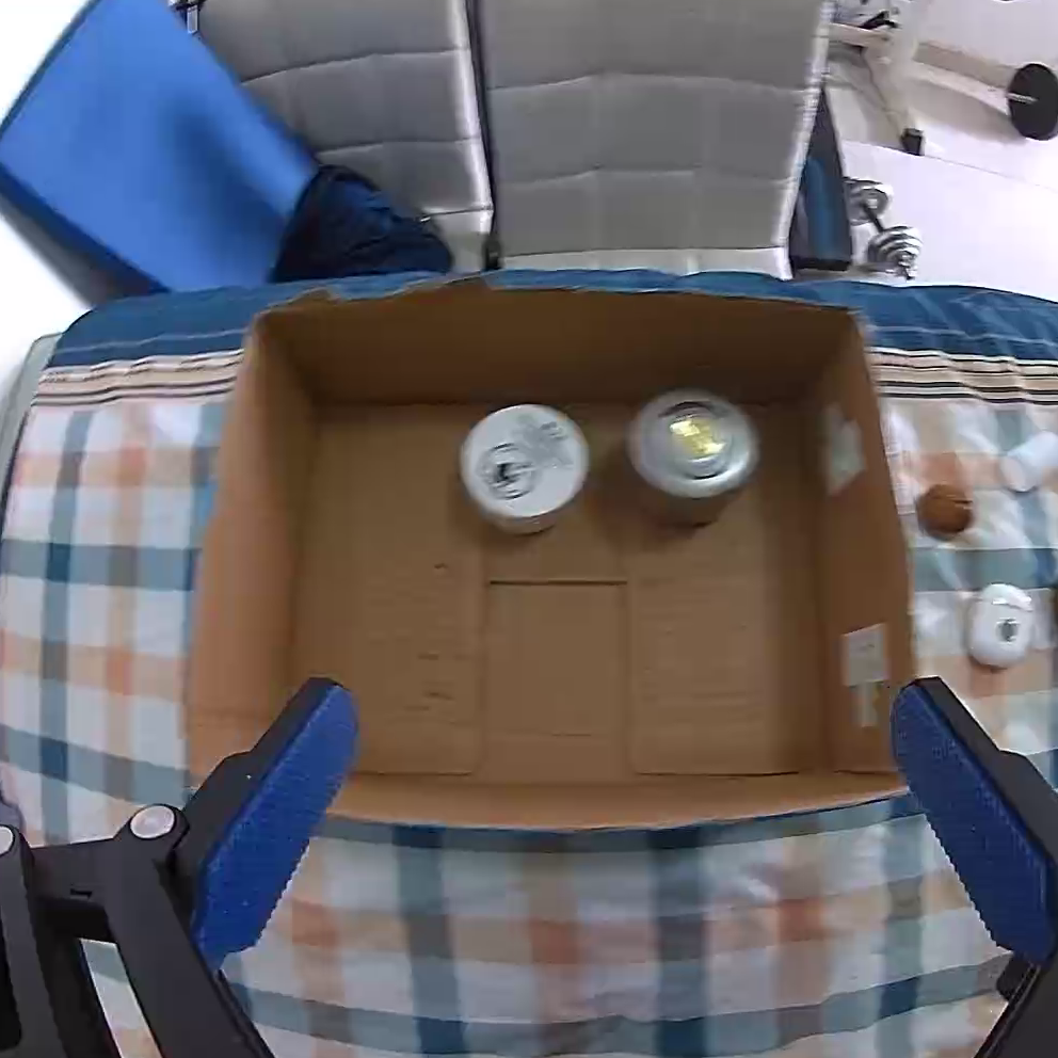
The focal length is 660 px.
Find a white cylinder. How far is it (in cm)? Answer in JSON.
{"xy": [524, 457], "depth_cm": 36.4}
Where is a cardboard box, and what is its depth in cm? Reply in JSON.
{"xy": [607, 669], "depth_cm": 36.5}
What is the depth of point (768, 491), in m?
0.41
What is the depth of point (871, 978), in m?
0.30
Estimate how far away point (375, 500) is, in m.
0.39
